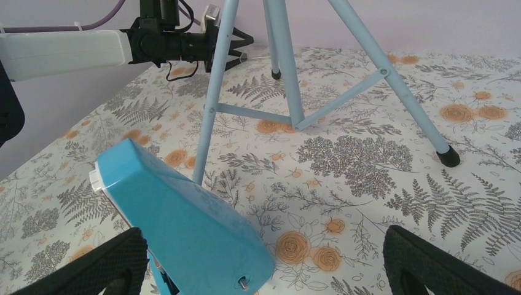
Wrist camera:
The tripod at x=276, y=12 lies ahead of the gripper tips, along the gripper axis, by 23.2 centimetres.
